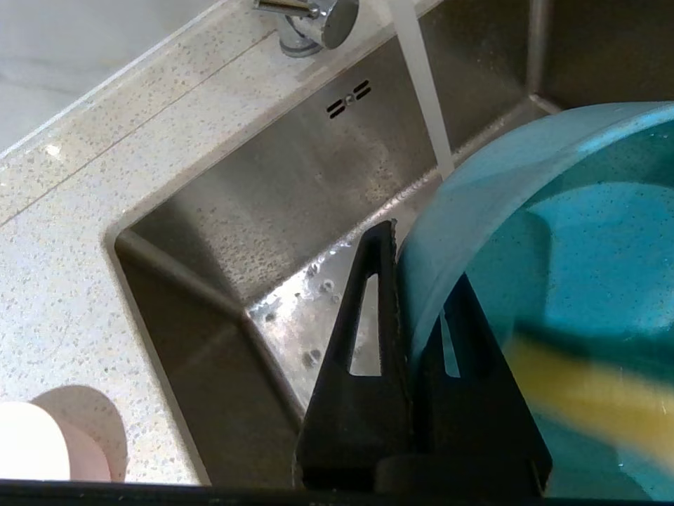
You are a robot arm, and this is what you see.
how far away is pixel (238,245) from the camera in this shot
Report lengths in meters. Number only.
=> 0.484
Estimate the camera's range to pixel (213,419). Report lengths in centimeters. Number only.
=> 33.7
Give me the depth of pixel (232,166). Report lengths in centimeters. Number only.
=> 42.1
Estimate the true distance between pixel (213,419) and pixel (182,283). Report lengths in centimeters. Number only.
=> 17.5
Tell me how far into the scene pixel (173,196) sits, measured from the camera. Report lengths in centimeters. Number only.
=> 41.0
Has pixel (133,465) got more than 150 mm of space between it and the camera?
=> Yes
